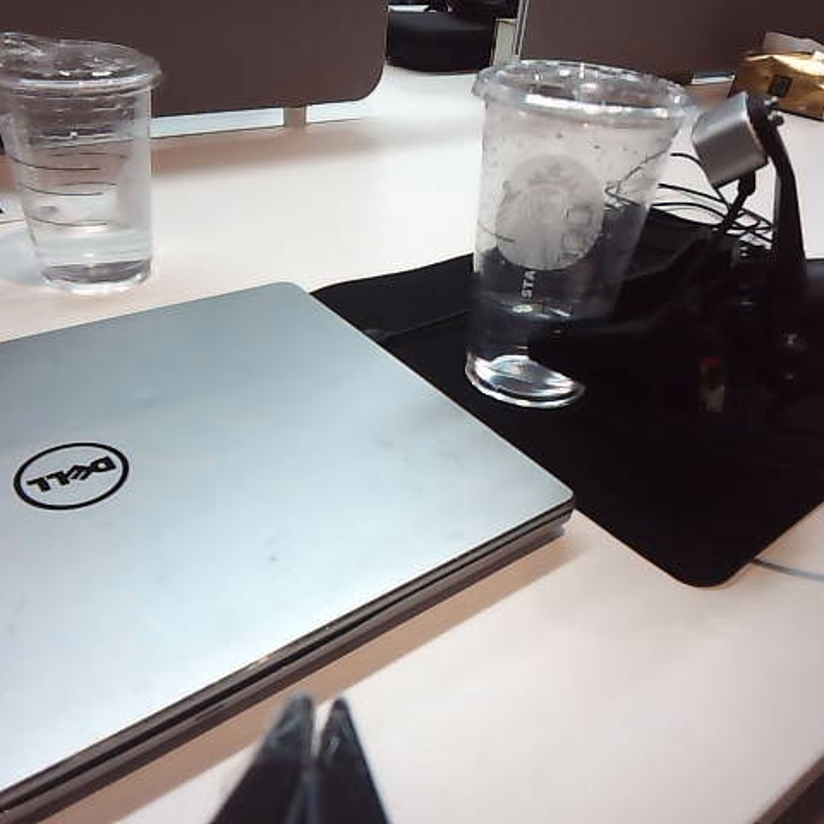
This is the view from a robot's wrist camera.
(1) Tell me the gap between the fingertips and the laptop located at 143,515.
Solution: It's 0.207m.
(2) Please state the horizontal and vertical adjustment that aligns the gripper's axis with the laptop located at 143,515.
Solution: It's 0.084m to the left and 0.091m down.
